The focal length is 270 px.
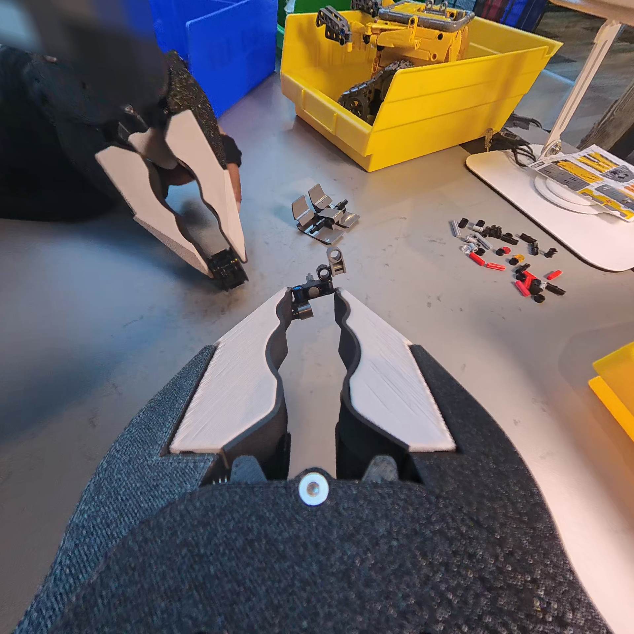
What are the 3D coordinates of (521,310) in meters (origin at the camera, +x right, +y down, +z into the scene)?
(0.178, -0.006, 0.231)

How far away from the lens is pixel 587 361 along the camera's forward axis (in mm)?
208

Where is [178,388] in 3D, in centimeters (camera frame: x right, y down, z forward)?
(-4.0, 2.1, 7.7)

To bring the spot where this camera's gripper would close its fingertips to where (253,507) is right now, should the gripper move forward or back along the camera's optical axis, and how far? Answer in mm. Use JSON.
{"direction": "back", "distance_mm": 104}

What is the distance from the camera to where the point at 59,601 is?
0.041 metres

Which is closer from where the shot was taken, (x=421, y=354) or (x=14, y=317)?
(x=421, y=354)

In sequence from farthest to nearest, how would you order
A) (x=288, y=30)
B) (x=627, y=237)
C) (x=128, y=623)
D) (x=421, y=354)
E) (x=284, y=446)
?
(x=288, y=30), (x=627, y=237), (x=284, y=446), (x=421, y=354), (x=128, y=623)

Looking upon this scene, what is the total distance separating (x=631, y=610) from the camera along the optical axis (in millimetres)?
132

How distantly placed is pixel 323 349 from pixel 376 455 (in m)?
0.131

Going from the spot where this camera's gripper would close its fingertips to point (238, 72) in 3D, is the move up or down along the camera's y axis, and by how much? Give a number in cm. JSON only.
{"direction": "up", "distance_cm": 35.2}

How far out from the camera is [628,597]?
134 millimetres

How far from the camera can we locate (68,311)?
0.670 feet

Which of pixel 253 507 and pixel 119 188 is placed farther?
pixel 119 188

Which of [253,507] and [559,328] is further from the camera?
[559,328]

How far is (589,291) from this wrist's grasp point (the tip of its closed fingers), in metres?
0.271

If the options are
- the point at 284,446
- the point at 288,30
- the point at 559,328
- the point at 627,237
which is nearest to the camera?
the point at 284,446

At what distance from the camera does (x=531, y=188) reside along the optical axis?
13.02 inches

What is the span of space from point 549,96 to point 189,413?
383.3cm

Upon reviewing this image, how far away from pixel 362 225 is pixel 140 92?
0.200 m

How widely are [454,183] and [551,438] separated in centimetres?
29.8

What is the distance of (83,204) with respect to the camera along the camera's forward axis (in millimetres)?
256

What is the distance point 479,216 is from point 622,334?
167mm

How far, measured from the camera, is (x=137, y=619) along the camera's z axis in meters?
0.037

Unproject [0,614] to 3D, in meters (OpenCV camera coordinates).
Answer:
(-0.141, 0.133, 0.119)

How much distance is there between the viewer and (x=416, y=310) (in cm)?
22.5

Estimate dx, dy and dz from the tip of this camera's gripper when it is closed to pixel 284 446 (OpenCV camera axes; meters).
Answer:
(-0.020, 0.093, 0.010)
